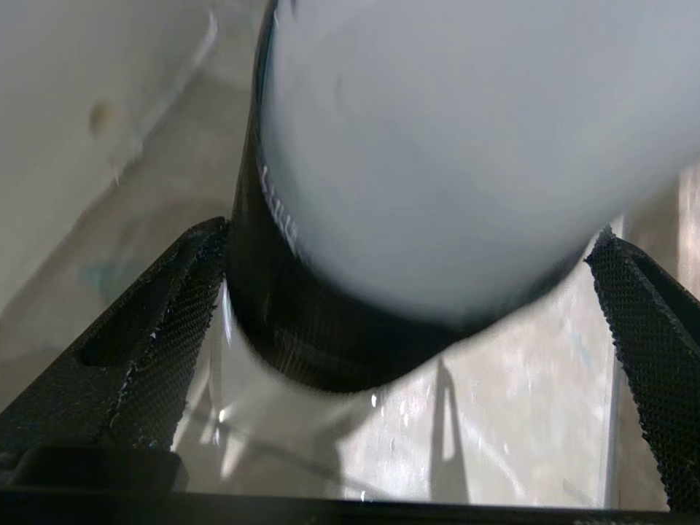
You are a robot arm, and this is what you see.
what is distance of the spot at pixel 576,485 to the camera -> Somewhere near 23.6 centimetres.
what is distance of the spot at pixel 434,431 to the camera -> Somewhere near 23.3 centimetres.
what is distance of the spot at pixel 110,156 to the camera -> Somewhere near 24.7 centimetres.
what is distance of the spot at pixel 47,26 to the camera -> Somewhere near 17.5 centimetres.
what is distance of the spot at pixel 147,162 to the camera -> Somewhere near 25.7 centimetres.
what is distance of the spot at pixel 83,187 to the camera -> Somewhere near 23.7 centimetres.
